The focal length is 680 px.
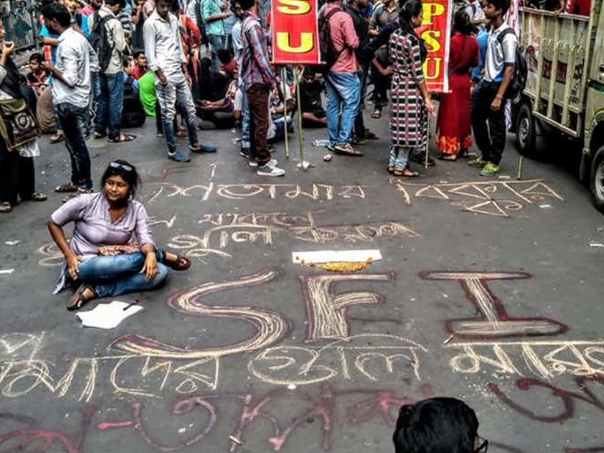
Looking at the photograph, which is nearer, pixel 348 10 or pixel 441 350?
pixel 441 350

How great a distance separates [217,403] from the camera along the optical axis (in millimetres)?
3644

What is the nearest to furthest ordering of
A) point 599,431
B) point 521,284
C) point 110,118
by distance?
point 599,431 → point 521,284 → point 110,118

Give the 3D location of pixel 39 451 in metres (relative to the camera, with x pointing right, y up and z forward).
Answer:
(-1.26, -1.08, 3.33)

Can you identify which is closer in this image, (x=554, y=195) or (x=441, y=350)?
(x=441, y=350)

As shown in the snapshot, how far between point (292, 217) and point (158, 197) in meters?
1.56

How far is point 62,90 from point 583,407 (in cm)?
569

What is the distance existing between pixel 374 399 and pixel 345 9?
21.3 ft

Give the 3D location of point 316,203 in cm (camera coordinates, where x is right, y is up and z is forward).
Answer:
(15, 23, 694)

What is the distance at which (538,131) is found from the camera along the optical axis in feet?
27.2

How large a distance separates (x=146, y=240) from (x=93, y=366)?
120 centimetres

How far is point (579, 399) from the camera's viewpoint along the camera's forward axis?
3550mm

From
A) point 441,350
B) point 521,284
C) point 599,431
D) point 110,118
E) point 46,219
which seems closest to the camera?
point 599,431

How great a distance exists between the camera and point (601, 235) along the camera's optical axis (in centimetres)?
585

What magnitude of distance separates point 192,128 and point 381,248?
13.1 ft

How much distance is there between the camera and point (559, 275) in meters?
5.05

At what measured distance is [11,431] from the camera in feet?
11.5

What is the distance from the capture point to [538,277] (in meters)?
5.03

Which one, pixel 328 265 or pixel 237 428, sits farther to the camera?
pixel 328 265

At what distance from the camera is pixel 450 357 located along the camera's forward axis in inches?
158

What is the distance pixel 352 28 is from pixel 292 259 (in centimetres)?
366

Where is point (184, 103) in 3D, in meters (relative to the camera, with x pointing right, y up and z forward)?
(-1.44, 1.51, 8.54)

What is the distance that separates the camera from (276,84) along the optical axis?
8.22 metres
